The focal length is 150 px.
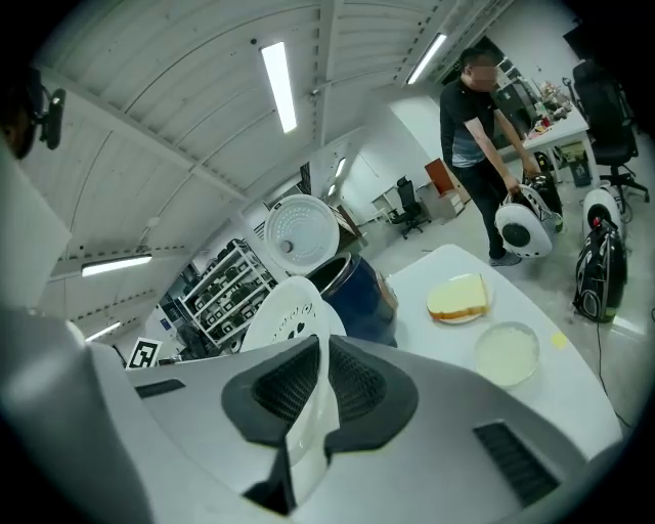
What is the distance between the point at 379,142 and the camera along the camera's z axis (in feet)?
9.712

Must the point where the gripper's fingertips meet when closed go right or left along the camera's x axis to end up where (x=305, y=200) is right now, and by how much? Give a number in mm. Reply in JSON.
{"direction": "left", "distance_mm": 56}

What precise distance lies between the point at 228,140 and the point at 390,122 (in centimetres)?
288.2

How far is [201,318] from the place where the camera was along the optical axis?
284.7 cm

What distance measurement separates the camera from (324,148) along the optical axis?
303.8cm

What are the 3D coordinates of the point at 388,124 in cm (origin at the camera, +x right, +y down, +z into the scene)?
(126.0, -269.3, 237.7)

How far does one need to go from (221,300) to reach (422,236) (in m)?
4.135

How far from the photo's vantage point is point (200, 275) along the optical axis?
278.2cm

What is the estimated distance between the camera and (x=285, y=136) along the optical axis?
7.378 ft

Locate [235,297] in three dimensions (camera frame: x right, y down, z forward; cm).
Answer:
(-178.4, 76.4, 279.8)

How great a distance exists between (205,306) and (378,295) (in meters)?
3.839

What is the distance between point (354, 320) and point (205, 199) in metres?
3.185

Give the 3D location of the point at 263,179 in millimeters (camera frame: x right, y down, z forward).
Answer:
(-1303, -1683, 2935)

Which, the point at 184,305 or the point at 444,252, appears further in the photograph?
the point at 184,305

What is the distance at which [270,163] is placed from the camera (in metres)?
2.723

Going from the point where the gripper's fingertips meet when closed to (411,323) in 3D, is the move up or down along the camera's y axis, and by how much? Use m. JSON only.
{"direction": "down", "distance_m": 0.107}

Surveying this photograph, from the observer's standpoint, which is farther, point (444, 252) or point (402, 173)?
point (402, 173)

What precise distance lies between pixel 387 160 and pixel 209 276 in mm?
4746

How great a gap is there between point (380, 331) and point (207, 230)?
391.1 cm

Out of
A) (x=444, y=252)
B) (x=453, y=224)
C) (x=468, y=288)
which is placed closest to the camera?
(x=468, y=288)

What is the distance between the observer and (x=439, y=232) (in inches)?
83.78

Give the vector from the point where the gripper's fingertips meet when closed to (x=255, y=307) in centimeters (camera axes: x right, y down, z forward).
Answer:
(-139.2, 91.8, 276.6)

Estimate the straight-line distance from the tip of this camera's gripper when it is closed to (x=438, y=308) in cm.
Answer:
31.3

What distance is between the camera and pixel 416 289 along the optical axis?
43.9 cm

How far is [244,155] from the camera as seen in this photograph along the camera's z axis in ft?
6.719

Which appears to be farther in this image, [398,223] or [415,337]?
[398,223]

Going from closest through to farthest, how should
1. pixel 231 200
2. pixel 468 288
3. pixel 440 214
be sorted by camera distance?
pixel 468 288 < pixel 440 214 < pixel 231 200
